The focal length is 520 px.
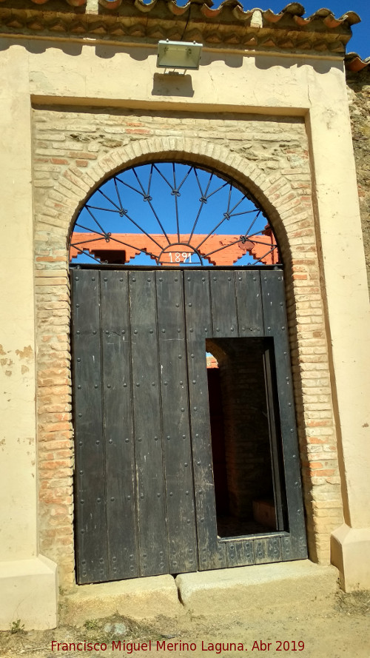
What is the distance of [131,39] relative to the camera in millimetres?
4344

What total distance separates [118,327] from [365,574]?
8.76 feet

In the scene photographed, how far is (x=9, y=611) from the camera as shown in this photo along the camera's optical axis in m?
3.42

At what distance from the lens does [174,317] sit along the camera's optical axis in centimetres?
432

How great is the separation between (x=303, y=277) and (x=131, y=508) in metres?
2.34

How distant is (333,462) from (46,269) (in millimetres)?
2738

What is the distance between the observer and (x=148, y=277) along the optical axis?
4.34m

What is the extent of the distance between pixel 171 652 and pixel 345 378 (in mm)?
2338

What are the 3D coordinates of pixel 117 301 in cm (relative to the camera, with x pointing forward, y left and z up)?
(425, 55, 22)

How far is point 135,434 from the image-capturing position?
410 cm

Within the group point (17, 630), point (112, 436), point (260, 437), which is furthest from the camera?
point (260, 437)

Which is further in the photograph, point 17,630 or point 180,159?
point 180,159

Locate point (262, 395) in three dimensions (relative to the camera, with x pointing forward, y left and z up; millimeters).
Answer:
(8617, -1278, -1101)

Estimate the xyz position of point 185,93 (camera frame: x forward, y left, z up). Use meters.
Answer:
(4.40, 0.00, 1.99)

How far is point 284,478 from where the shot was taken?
428 cm

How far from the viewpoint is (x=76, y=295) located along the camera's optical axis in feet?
13.7

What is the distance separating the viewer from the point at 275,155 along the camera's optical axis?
4574 mm

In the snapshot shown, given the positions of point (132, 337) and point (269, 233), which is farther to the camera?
point (269, 233)

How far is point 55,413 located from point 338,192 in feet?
9.70

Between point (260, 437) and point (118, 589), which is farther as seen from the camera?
point (260, 437)

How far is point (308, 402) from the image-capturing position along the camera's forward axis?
425 cm

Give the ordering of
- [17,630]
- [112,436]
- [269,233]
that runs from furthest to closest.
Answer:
[269,233]
[112,436]
[17,630]

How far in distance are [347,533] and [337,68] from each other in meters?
3.96
